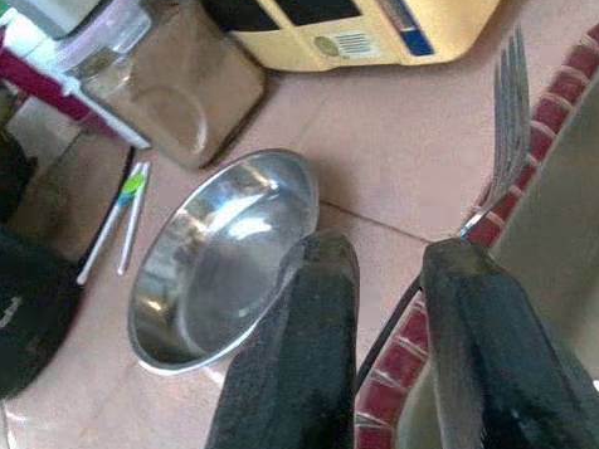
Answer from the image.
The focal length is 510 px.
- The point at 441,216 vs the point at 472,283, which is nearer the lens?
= point at 472,283
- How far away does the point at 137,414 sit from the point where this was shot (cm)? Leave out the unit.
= 35.0
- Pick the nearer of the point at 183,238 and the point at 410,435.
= point at 410,435
